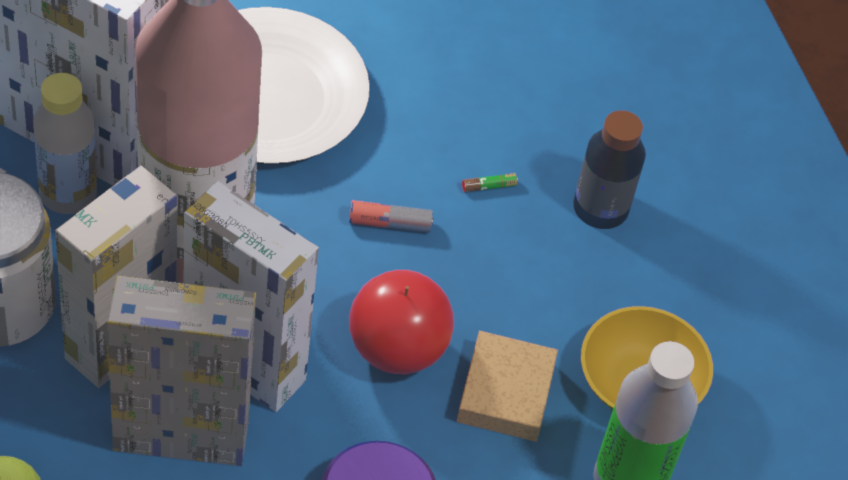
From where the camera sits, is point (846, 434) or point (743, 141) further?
point (743, 141)

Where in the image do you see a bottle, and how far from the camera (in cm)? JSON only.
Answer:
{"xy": [65, 146], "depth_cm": 160.1}

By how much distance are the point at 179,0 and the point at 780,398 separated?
22.15 inches

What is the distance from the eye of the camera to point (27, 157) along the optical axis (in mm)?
1699

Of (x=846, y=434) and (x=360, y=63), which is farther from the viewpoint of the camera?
(x=360, y=63)

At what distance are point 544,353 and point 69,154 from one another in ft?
1.282

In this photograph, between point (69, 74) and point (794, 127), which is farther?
point (794, 127)

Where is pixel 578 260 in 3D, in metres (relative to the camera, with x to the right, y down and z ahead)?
(0.123, 0.016, 1.693)

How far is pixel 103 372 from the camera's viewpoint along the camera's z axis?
1.570 m

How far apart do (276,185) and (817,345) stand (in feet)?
1.469

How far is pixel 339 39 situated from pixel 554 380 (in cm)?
35.8

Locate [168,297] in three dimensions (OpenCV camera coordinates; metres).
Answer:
(-0.172, 0.039, 1.427)

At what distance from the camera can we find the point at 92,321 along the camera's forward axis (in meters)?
1.511

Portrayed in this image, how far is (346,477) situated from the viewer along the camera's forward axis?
1.518m

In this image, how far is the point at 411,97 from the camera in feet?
5.820

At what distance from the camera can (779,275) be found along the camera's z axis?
170.3cm

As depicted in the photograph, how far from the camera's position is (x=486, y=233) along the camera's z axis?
1.699m

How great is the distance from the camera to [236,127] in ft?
4.904
